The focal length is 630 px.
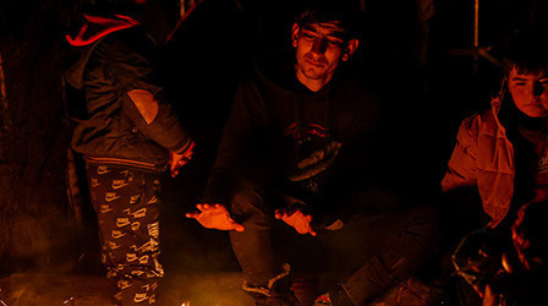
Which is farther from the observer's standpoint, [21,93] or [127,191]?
[21,93]

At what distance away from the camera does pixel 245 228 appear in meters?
4.33

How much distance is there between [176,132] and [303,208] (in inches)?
38.5

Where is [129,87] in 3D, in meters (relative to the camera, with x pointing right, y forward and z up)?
(-0.88, 4.07, 0.40)

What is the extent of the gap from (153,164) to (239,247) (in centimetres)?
80

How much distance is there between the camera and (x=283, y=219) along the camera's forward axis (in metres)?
4.34

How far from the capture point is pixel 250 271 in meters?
4.38

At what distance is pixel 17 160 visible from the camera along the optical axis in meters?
5.67

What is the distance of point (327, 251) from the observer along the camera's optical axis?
4.82 metres

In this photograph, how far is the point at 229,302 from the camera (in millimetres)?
4856

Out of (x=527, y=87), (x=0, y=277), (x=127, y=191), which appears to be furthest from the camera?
(x=0, y=277)

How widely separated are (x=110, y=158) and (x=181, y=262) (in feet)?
4.97

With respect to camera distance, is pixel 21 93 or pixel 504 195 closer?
pixel 504 195

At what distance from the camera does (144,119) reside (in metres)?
4.16

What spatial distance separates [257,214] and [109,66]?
133 centimetres

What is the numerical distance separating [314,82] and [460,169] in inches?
47.9

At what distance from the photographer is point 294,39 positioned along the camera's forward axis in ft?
15.1

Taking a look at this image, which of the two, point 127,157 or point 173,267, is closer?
point 127,157

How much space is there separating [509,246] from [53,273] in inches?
154

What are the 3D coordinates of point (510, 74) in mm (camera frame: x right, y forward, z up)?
(1441, 3754, 483)

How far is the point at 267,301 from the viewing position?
14.4 feet

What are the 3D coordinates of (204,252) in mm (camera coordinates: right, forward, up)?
(-598, 5605, -877)

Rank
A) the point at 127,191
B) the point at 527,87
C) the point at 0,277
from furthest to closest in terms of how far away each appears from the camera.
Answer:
1. the point at 0,277
2. the point at 127,191
3. the point at 527,87
